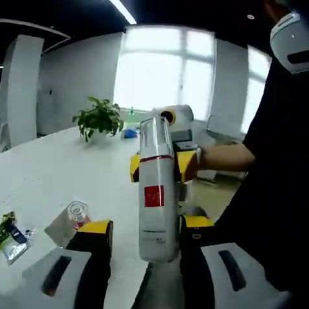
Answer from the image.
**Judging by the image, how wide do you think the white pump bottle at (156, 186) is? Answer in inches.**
1.1 in

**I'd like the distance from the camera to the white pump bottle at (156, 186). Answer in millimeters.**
96 mm

